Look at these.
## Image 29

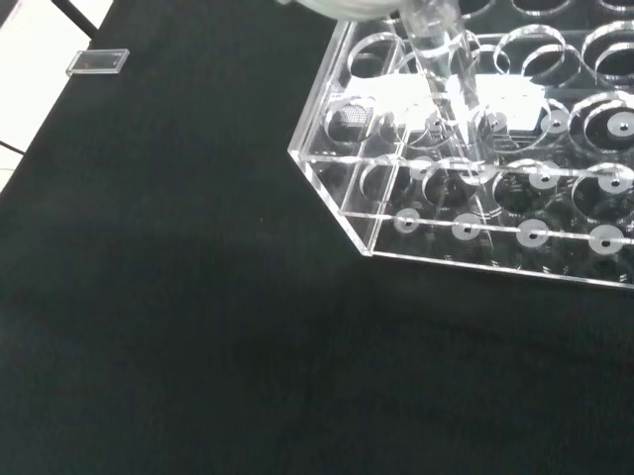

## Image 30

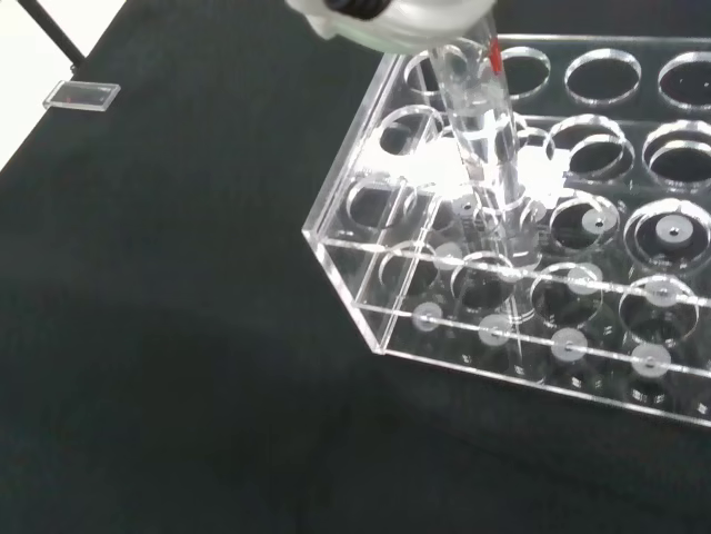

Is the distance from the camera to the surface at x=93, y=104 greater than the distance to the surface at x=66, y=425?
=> Yes
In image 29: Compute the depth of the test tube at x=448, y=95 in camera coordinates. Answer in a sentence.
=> I'd say 196 mm.
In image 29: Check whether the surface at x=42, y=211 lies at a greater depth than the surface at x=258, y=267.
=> Yes
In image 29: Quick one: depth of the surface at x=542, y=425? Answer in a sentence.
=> It's 195 mm away.
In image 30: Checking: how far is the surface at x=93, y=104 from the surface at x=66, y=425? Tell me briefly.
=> 187 mm
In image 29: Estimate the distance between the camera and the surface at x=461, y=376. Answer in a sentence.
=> I'd estimate 211 mm.
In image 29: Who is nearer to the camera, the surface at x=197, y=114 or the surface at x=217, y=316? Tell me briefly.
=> The surface at x=217, y=316.
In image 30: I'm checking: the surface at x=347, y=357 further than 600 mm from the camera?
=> No
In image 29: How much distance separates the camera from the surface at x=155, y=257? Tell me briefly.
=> Roughly 291 mm.
